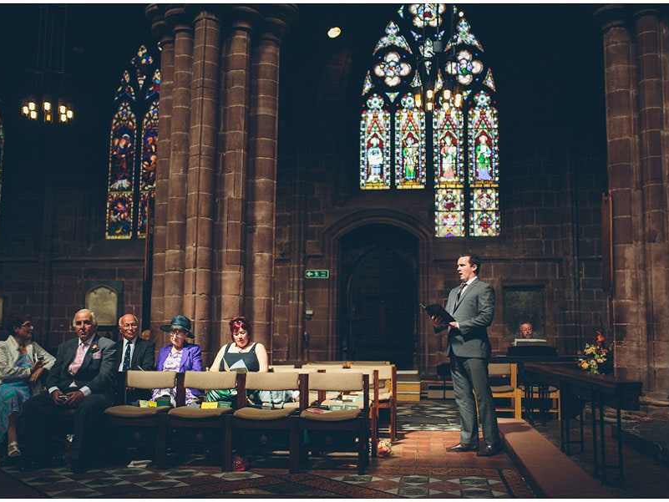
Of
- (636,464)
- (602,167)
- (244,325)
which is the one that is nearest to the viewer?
(636,464)

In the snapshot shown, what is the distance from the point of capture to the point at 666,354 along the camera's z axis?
29.2ft

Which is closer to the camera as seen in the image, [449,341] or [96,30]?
[449,341]

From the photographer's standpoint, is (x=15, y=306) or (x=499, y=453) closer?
(x=499, y=453)

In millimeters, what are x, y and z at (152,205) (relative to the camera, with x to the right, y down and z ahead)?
(-2775, -700, 11098)

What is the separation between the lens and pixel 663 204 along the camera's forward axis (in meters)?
9.09

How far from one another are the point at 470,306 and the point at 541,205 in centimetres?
990

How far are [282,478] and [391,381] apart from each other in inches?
99.8

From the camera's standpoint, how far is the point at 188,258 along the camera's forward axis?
10012mm

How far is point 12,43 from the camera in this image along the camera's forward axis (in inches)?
681

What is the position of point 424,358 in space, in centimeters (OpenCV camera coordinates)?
(191, 229, 1552)

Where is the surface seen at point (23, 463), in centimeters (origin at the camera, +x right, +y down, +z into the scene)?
(-261, 179, 612)

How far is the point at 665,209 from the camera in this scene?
9.06m

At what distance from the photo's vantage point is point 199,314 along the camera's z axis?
987cm

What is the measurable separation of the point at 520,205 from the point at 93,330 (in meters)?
11.0

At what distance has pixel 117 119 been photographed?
57.6 feet

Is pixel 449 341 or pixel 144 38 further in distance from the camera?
pixel 144 38

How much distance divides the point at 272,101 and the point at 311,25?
5.79 meters

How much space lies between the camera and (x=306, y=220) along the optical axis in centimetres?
1618

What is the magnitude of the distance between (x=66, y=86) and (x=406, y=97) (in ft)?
25.8

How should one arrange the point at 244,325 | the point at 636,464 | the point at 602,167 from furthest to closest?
1. the point at 602,167
2. the point at 244,325
3. the point at 636,464

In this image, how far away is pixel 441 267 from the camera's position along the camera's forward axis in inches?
621

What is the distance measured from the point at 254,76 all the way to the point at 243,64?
1.10ft
